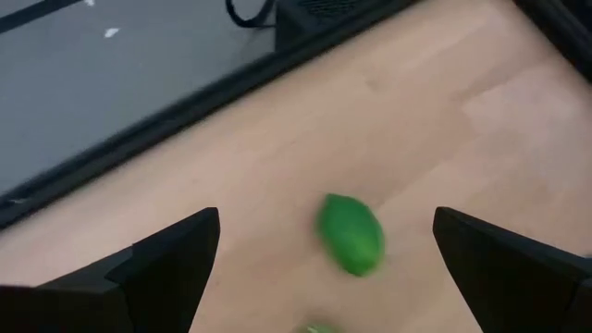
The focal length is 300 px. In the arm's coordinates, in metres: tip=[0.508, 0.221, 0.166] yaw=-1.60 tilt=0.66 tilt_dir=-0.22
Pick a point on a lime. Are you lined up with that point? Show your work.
Lime: pixel (351, 234)
Spot straight below the gripper: (284, 244)
Offset right in the picture ≈ 0.046 m
Offset up in the picture ≈ 0.005 m
Picture right, in the arm's axes = (cos(yaw), sin(yaw)) = (cos(-1.60), sin(-1.60)) = (-0.029, -1.000)
Picture up, in the arm's axes = (-sin(yaw), cos(yaw)) = (1.000, -0.029)
Move = offset right · picture right + offset up · picture up = 0.046 · (-0.029, -1.000) + 0.005 · (1.000, -0.029) = (0.004, -0.046) m
Target = tip + move = (0.508, 0.221) + (0.004, -0.046) = (0.512, 0.175) m
Length of the move = √(0.004² + (-0.046)²) = 0.046 m
Lined up (within 0.02 m)? 0.046 ≥ 0.02, so no
